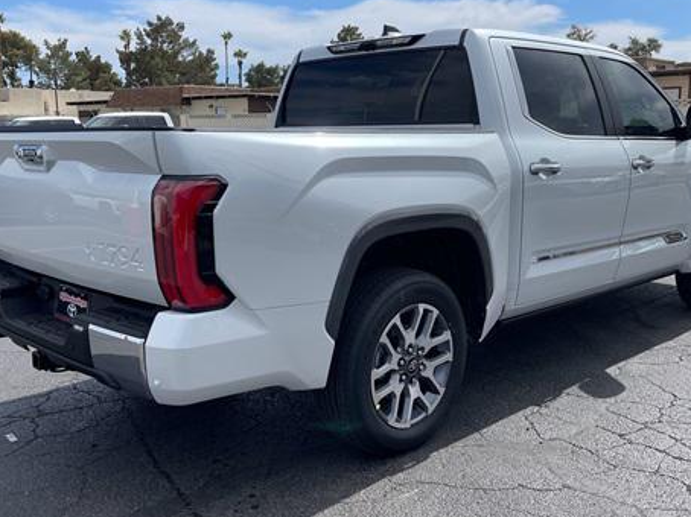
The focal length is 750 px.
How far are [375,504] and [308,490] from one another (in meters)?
0.32

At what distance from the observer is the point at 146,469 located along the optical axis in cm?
355

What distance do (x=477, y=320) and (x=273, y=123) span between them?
87.6 inches

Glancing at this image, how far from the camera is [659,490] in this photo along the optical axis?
3.30 m

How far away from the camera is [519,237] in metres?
4.01

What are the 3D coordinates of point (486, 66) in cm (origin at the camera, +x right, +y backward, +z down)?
(77, -412, -105)

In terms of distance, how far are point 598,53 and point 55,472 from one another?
4.10m

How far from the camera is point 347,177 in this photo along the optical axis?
3120mm

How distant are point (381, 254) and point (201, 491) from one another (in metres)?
1.35

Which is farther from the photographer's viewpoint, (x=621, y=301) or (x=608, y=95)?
(x=621, y=301)

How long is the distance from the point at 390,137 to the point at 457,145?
446mm

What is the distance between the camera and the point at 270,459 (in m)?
3.63

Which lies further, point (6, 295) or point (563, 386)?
point (563, 386)

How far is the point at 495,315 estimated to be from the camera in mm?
4007

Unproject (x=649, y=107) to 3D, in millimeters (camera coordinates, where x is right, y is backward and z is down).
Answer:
(2106, -5264, -1050)

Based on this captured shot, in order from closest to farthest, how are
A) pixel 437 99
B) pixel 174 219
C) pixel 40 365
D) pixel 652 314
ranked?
1. pixel 174 219
2. pixel 40 365
3. pixel 437 99
4. pixel 652 314

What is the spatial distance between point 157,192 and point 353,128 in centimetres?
202

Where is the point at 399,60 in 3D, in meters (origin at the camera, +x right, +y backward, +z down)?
(0.32, -4.55, -1.19)

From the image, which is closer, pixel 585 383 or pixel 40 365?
pixel 40 365

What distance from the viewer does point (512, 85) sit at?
4.17 m

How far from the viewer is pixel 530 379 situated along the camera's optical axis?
4671 mm

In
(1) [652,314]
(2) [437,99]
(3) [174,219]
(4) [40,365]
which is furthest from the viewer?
(1) [652,314]

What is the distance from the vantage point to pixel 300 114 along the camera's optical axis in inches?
204
